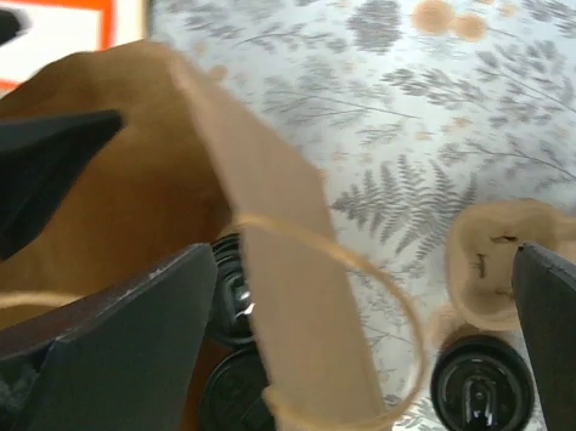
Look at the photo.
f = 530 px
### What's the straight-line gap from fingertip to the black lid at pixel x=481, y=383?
343 millimeters

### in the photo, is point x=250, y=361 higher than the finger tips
no

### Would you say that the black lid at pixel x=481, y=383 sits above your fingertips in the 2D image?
no

